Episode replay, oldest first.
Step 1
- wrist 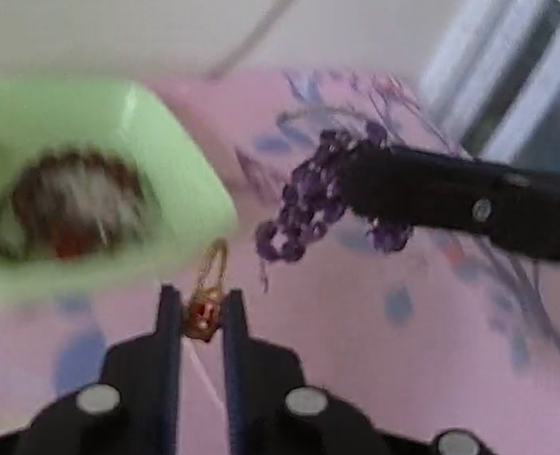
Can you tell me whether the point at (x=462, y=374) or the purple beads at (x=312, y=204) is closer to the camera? The purple beads at (x=312, y=204).
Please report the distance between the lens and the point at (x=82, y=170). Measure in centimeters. Approx. 31.9 centimetres.
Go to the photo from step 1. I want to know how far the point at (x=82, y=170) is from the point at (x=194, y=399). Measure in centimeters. Approx. 17.2 centimetres.
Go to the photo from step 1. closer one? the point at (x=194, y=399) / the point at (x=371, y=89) The point at (x=194, y=399).
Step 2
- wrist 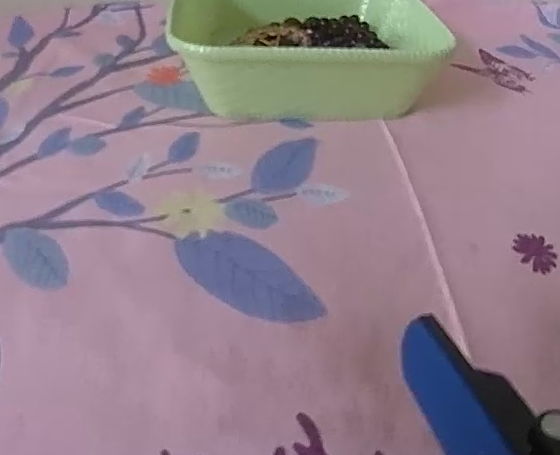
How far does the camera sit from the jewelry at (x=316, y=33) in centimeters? Approx. 32.9 centimetres.
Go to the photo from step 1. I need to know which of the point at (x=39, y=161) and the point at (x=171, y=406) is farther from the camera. The point at (x=39, y=161).
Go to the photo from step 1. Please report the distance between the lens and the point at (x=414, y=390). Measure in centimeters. Approx. 32.1 centimetres.
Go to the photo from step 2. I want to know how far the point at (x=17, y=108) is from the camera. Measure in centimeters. Approx. 29.1 centimetres.
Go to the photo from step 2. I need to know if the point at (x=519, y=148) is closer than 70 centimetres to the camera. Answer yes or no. Yes.
